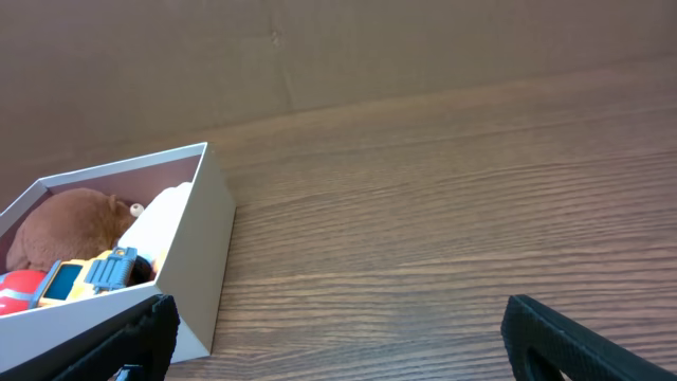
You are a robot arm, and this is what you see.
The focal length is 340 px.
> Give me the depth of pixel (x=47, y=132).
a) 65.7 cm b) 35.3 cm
a) 65.7 cm
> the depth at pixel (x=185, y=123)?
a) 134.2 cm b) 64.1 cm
b) 64.1 cm
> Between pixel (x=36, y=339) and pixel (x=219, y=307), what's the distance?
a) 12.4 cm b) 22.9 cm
a) 12.4 cm
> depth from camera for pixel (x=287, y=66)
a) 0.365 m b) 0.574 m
b) 0.574 m
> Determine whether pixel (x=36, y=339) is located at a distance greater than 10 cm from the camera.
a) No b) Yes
b) Yes
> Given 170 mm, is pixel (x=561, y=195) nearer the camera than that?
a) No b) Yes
a) No
